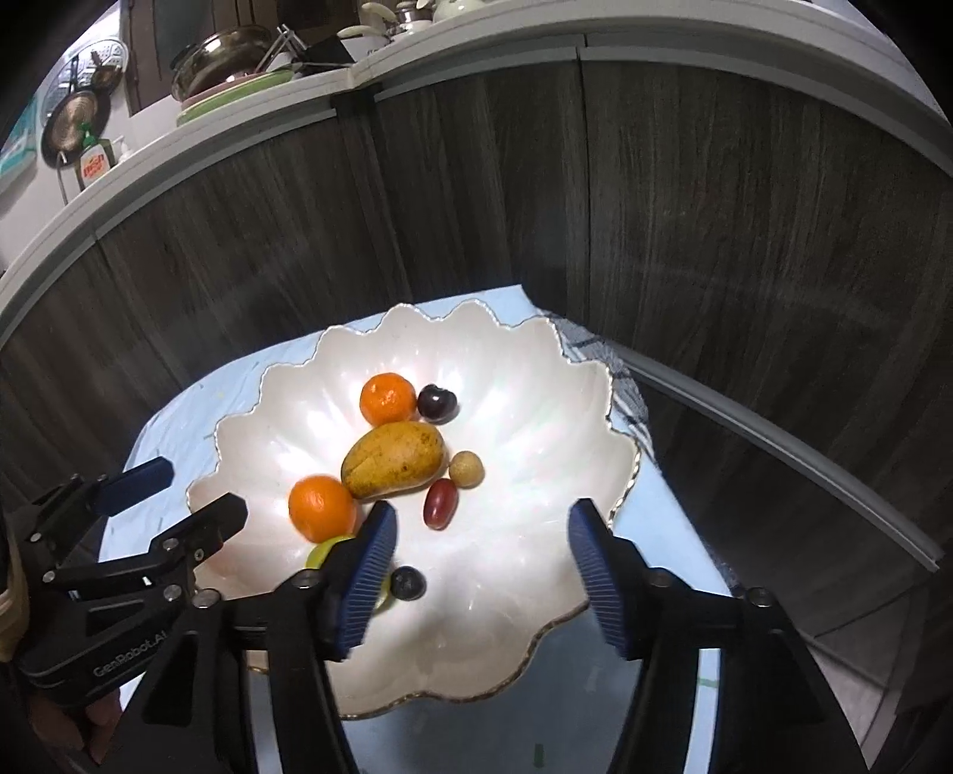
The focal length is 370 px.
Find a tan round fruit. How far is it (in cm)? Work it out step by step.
Pixel: (466, 469)
Endpoints: (456, 454), (476, 486)
Span in pixels = √((476 - 456)² + (486 - 454)²) = 38 px
Real span ≈ 2.4 cm
Distance = focal length · real span / span in pixels = 370 · 2.4 / 38 = 23.4 cm
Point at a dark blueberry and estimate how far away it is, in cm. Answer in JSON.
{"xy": [407, 582], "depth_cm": 18.7}
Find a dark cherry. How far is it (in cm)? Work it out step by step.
Pixel: (436, 403)
Endpoints: (417, 397), (457, 414)
Span in pixels = √((457 - 417)² + (414 - 397)²) = 43 px
Real span ≈ 3.3 cm
Distance = focal length · real span / span in pixels = 370 · 3.3 / 43 = 28.4 cm
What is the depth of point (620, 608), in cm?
6.9
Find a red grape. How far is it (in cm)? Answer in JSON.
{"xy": [441, 503], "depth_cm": 21.7}
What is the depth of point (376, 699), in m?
0.112
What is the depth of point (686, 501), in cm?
44.9
